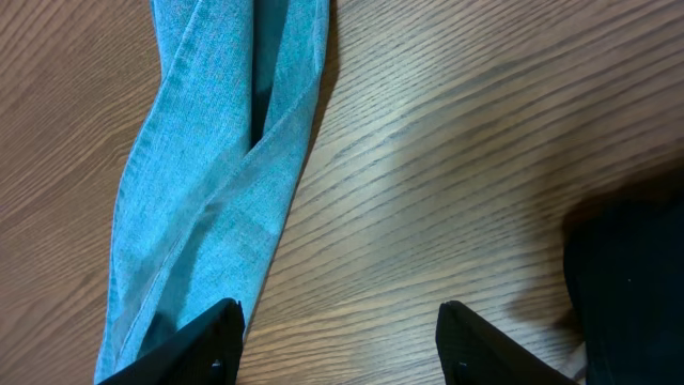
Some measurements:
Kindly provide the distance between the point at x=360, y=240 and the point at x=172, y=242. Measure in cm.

That's roughly 16.6 centimeters.

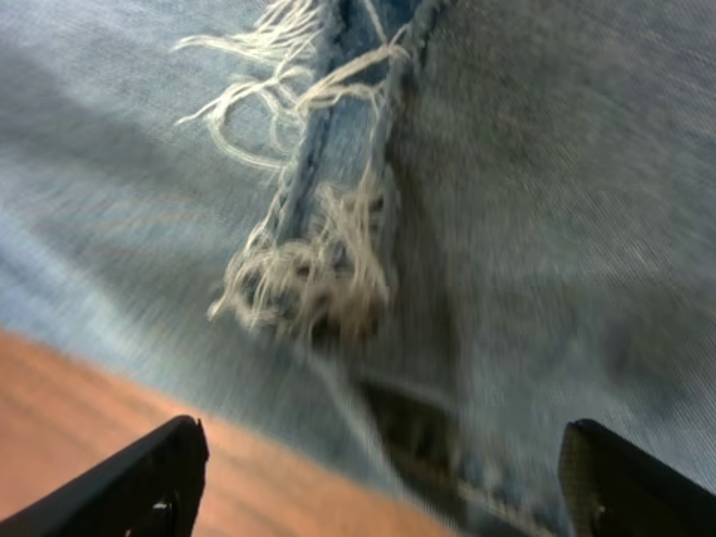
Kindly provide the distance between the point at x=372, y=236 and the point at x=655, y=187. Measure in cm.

That's roughly 6.7 centimeters.

